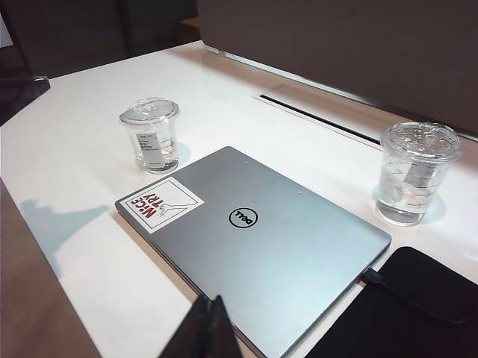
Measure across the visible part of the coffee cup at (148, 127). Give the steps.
Actual span ≈ 12.4 cm
Edge pixels: (148, 171), (149, 97)
Apparent span = sqrt((149 - 148)^2 + (171 - 97)^2) = 74 px
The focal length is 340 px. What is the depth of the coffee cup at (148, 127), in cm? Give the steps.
Depth = focal length * actual span / apparent span = 340 * 12.4 / 74 = 57.0 cm
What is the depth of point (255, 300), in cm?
36.9
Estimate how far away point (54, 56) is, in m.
2.402
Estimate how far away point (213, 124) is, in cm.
73.4
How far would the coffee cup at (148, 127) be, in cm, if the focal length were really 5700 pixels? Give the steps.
Depth = focal length * actual span / apparent span = 5700 * 12.4 / 74 = 955.1 cm
